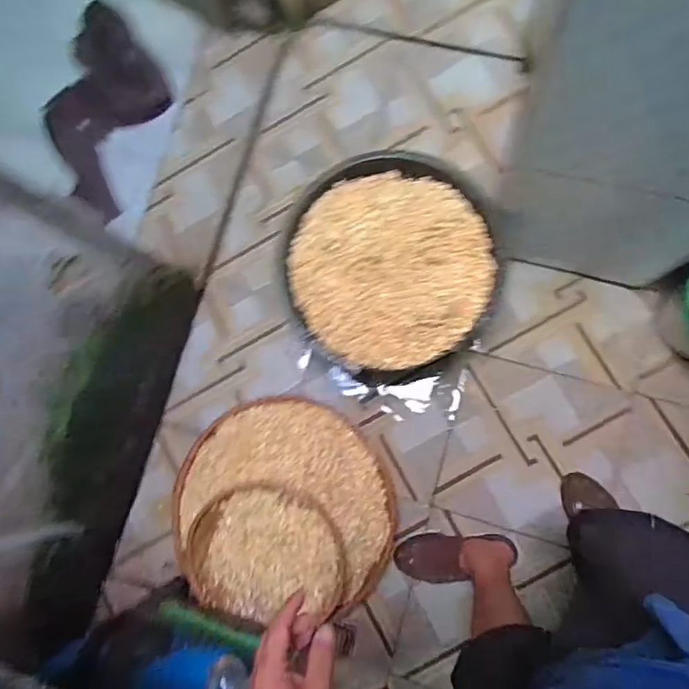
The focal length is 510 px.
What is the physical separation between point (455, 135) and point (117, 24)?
1039 mm

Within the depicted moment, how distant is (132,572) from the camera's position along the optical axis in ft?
4.16

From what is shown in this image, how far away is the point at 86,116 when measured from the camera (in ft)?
4.84

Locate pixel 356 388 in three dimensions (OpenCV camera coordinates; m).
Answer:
(0.032, 0.115, 1.327)

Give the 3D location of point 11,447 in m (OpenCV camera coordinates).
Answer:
(-0.586, 0.181, 0.891)

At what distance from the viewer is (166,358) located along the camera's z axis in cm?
131.0

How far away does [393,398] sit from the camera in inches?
51.86

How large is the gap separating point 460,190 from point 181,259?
75.5 centimetres

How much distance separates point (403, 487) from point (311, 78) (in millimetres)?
1139

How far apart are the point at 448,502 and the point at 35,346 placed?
0.95m

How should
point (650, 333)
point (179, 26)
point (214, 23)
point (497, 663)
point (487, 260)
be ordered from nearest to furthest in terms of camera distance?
point (497, 663)
point (487, 260)
point (650, 333)
point (214, 23)
point (179, 26)

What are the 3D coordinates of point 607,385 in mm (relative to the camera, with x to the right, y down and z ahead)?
(644, 101, 1240)

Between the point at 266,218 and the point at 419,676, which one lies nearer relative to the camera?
the point at 419,676

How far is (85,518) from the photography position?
1.15m

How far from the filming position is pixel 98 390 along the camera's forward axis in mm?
1074

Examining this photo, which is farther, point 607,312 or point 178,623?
point 607,312

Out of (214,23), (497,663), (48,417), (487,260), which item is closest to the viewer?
(497,663)

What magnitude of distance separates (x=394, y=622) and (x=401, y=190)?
3.268ft

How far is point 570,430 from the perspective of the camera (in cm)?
123.6

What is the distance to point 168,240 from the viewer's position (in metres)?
1.37

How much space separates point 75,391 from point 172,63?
1366 millimetres

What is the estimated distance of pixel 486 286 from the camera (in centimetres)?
109.1

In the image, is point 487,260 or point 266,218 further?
point 266,218
